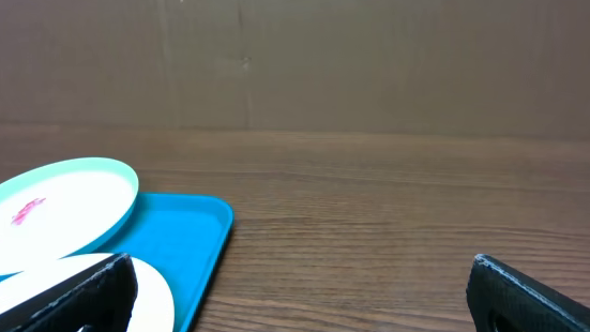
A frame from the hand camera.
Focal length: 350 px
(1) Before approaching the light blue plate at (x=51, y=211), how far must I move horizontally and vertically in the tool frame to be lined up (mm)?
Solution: The gripper should go 292mm left and 166mm down.
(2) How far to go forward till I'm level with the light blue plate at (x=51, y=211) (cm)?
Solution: About 26.0cm, forward only.
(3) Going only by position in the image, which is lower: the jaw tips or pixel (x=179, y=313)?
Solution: In the image, pixel (x=179, y=313) appears lower than the jaw tips.
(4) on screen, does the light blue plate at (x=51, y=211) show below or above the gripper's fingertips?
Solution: In the photo, the light blue plate at (x=51, y=211) is above the gripper's fingertips.
